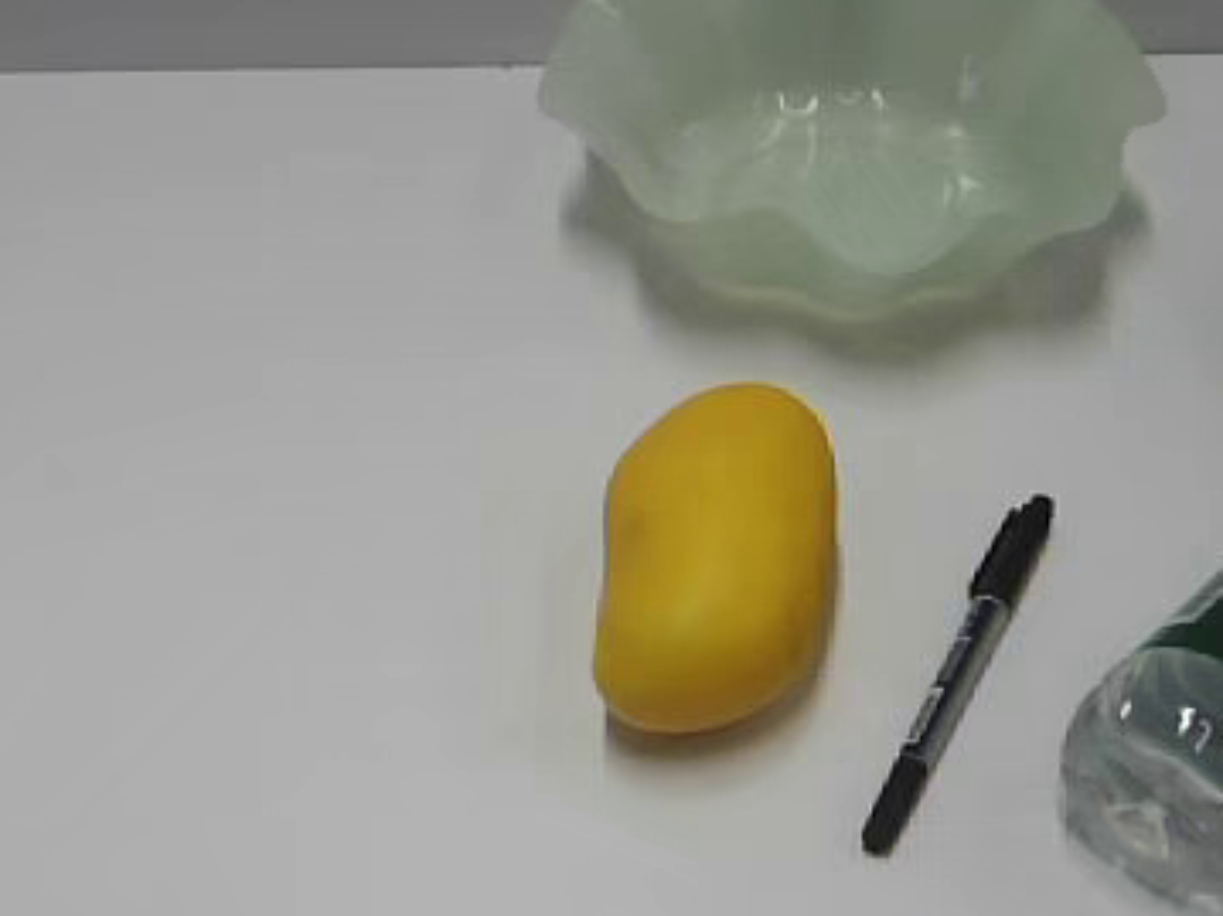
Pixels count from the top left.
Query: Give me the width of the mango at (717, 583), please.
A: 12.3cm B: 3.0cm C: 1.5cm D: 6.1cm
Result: D: 6.1cm
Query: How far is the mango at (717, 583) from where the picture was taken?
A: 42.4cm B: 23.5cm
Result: A: 42.4cm
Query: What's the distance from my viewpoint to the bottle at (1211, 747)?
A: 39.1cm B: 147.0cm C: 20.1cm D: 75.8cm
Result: A: 39.1cm
